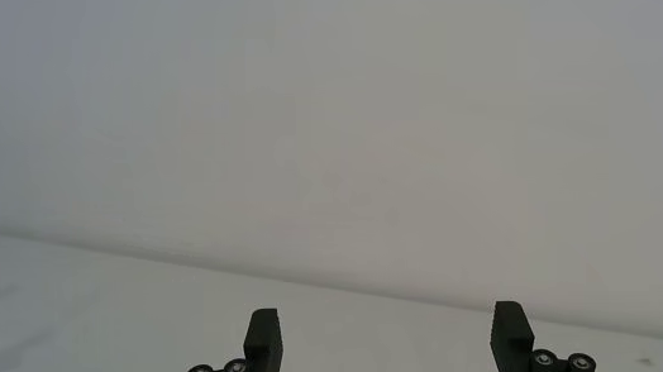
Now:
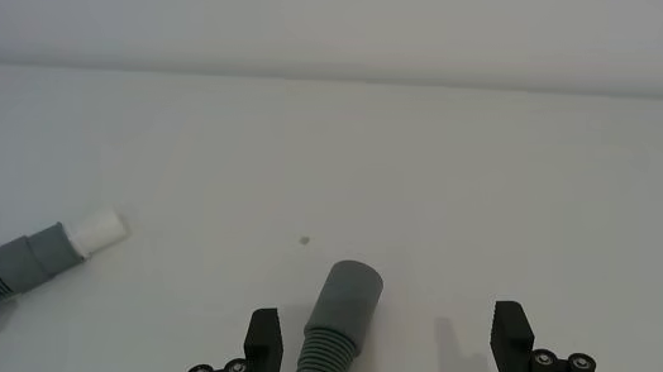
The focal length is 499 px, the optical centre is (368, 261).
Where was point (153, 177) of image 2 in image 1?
[142, 359]
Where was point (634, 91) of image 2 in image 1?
[577, 318]
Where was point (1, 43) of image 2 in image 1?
[36, 225]
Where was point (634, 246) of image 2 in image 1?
out of view
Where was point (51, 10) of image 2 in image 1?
[87, 205]
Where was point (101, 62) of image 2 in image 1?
[118, 248]
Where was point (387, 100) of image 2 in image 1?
[363, 307]
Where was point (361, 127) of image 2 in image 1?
[337, 329]
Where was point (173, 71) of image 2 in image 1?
[179, 262]
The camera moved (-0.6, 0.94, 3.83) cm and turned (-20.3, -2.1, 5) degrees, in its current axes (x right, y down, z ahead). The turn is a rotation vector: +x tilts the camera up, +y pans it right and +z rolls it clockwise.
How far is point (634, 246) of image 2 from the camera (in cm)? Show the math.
In image 1: out of view, so can't triangulate
Estimated depth ≈ 26.6 cm
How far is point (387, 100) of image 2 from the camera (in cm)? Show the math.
In image 1: (363, 307)
Lens distortion: small
Corrected for the turn = (363, 307) rotated by (20.3, 2.1, -5) degrees = (378, 127)
Shift in y = 127 − 100 = 27 px
Pixels from centre = 127 − 261 = -134 px
Depth = (focal length × move down − pixels from centre × move ahead) ÷ shift = (499 × 0.94 − (-134) × 3.83) ÷ 27 = (469.06 − (-513.22)) ÷ 27 = 982.28 ÷ 27 = 36.4 cm
